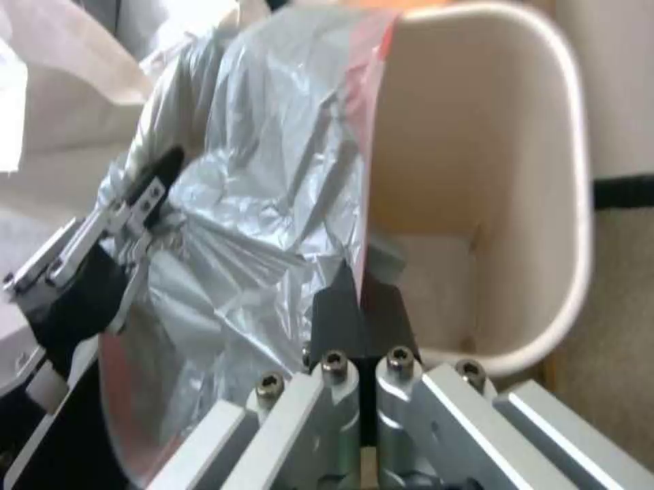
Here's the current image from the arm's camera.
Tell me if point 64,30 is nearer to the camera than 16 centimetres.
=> No
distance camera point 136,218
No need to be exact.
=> 21 centimetres
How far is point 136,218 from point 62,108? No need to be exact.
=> 19 centimetres
